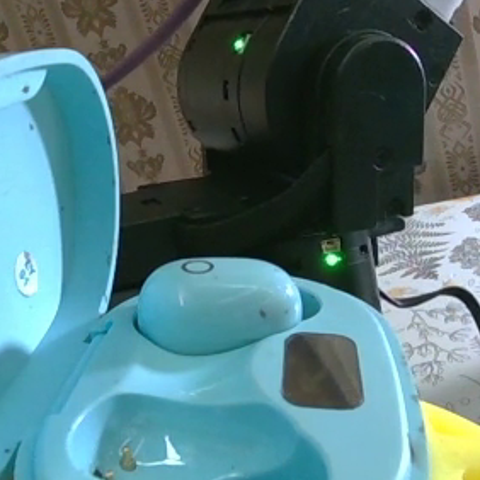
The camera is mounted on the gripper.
How long is the earbud physically? (in m) Reply in plain English.
Answer: Estimated 0.021m.
The charging case — depth? (in m) Reply in plain English.
Answer: The camera is 0.063m from the charging case.
Depth of the earbud from the viewer? (in m) Reply in plain English.
Answer: 0.082m from the camera.
Next, the distance between the earbud at (201, 307) and the charging case at (254, 470). (in m) Reply in plain English.
Answer: Estimated: 0.024m.
